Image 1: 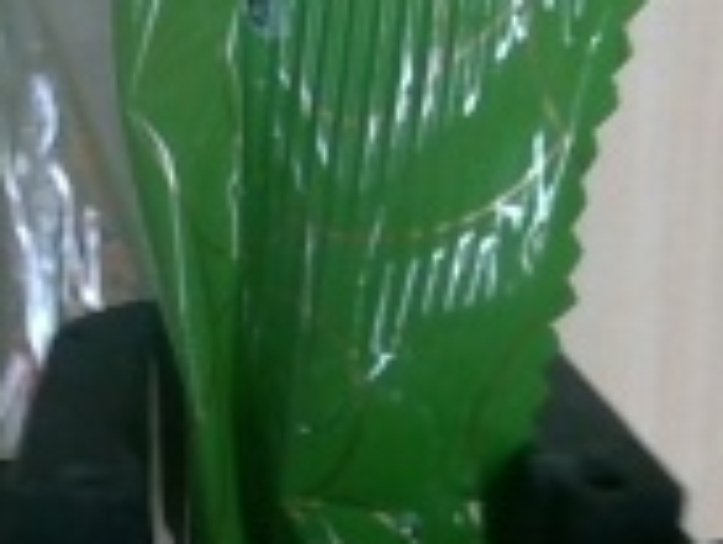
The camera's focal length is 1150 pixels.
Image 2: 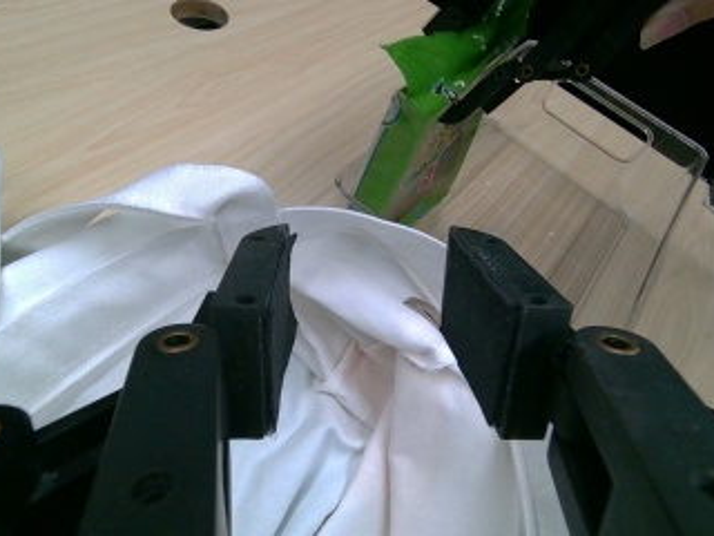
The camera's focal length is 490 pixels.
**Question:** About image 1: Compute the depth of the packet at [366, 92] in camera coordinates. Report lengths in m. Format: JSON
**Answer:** {"estimate_m": 0.075}

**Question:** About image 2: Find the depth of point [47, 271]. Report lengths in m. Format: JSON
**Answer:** {"estimate_m": 0.169}

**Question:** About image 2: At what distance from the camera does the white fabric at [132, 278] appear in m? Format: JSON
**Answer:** {"estimate_m": 0.175}

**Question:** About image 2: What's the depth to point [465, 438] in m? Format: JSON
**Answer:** {"estimate_m": 0.205}

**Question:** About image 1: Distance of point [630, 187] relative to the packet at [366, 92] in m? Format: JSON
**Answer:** {"estimate_m": 0.185}

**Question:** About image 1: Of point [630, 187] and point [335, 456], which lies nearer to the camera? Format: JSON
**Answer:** {"estimate": "point [335, 456]"}

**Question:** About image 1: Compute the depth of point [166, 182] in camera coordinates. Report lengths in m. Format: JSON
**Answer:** {"estimate_m": 0.076}

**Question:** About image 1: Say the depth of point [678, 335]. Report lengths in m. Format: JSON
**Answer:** {"estimate_m": 0.263}

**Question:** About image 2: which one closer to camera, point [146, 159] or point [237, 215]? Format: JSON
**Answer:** {"estimate": "point [237, 215]"}

